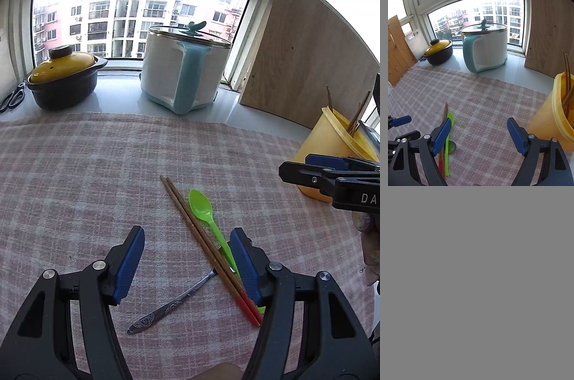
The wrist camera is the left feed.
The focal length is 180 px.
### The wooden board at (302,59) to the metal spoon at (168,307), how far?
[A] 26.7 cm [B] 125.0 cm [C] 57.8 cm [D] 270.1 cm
C

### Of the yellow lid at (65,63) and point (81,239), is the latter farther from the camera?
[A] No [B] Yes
A

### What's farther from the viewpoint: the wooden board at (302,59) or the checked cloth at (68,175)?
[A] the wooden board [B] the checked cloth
A

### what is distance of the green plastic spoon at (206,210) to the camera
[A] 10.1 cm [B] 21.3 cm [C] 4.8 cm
B

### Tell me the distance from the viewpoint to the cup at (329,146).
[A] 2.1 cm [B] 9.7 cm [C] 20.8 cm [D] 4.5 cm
C

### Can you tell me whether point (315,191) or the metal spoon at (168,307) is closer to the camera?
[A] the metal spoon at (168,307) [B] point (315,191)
A

